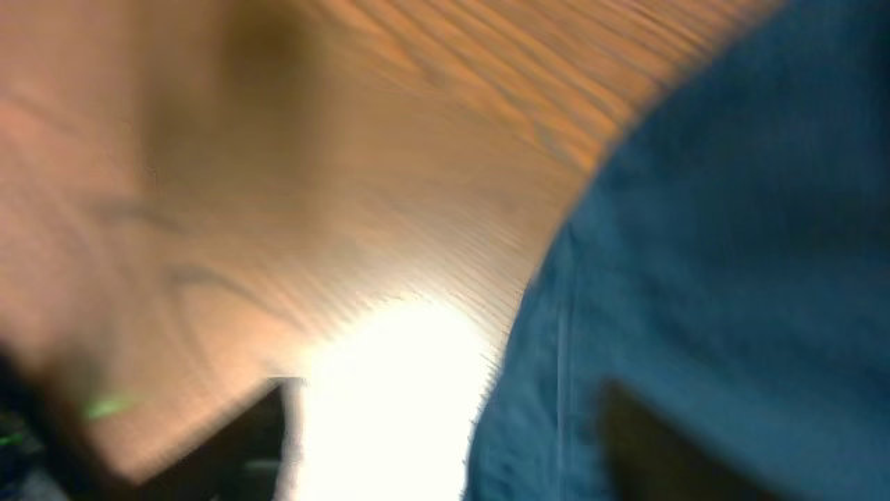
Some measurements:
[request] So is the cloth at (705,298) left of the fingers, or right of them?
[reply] right
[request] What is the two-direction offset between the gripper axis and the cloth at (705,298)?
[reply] right: 13.4 centimetres, down: 4.7 centimetres
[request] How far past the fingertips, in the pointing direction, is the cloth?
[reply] 12.6 centimetres
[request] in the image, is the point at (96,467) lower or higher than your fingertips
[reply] lower
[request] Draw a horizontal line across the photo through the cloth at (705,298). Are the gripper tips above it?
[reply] no
